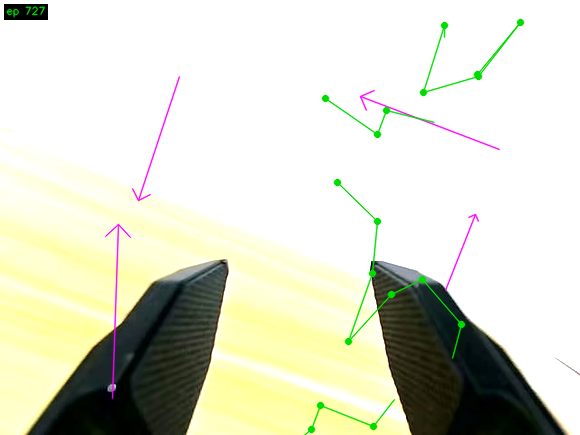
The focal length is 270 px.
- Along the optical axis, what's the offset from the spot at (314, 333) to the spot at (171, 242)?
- The spot at (171, 242) is more remote from the camera than the spot at (314, 333) by 6.6 cm.
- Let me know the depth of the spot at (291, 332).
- The estimated depth of the spot at (291, 332) from the camera is 31.8 cm.
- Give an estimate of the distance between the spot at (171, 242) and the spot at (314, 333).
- Going straight from the spot at (171, 242) to the spot at (314, 333) covers 23.9 cm.
